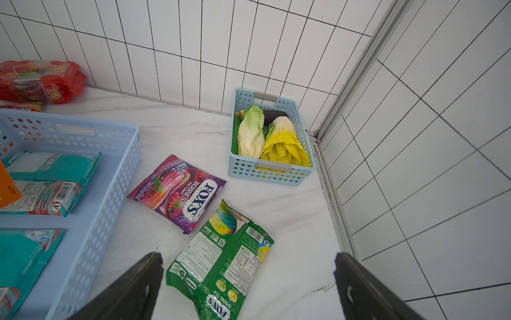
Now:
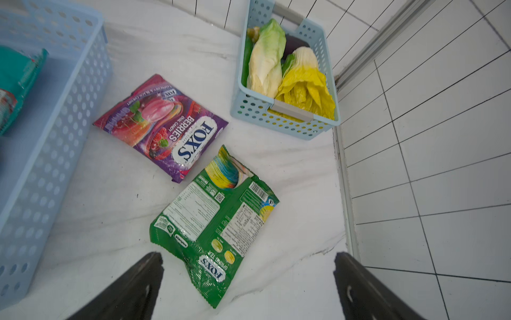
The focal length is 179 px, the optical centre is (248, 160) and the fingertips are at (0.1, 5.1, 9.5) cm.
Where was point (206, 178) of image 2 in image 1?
[210, 227]
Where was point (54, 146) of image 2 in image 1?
[104, 214]
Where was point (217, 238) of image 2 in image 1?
[221, 279]
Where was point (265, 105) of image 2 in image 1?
[252, 164]
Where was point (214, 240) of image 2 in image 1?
[218, 281]
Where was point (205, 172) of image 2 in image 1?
[209, 222]
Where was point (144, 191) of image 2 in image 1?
[162, 244]
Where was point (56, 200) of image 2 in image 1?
[100, 256]
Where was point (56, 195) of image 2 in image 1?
[100, 252]
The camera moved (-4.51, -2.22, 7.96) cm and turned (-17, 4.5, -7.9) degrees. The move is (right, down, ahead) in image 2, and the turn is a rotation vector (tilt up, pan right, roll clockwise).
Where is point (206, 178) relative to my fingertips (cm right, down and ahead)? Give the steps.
Match in image 1: (210, 227)
Lens distortion: small
Without the rotation = (210, 227) rotated by (17, -4.5, 7.9) degrees = (193, 165)
Shift in x = 193 - 206 = -13 px
Pixels from centre = 193 - 248 = -55 px
Depth = (focal length · move right - pixels from centre · move ahead) / shift = (179 · (-4.51) - (-55) · 7.96) / (-13) = (-807.29 - (-437.8)) / (-13) = -369.49 / (-13) = 28.4 cm
Right of the camera ≈ -6.5 cm
Down from the camera ≈ 2.7 cm
From the fingertips = (right, down, depth) - fingertips = (-6.5, 2.7, 28.4) - (0.1, 5.1, 9.5) = (-6.6, -2.4, 18.9) cm
Would closing now pinch that exact spot? no
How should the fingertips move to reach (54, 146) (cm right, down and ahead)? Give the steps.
Match in image 1: (104, 214)
Lens distortion: small
Without the rotation = (104, 214) rotated by (17, -4.5, 7.9) degrees = (81, 139)
Shift in x = 81 - 54 = 27 px
Pixels from centre = 81 - 248 = -167 px
Depth = (focal length · move right - pixels from centre · move ahead) / shift = (179 · (-4.51) - (-167) · 7.96) / 27 = (-807.29 - (-1329.32)) / 27 = 522.03 / 27 = 19.3 cm
Right of the camera = (x - centre x) · depth / focal length = (54 - 248) · 19.3 / 179 = -20.9 cm
Down from the camera = (y - centre y) · depth / focal length = (146 - 160) · 19.3 / 179 = -1.5 cm
From the fingertips = (right, down, depth) - fingertips = (-20.9, -1.5, 19.3) - (0.1, 5.1, 9.5) = (-21.0, -6.6, 9.8) cm
Would closing now pinch that exact spot? no
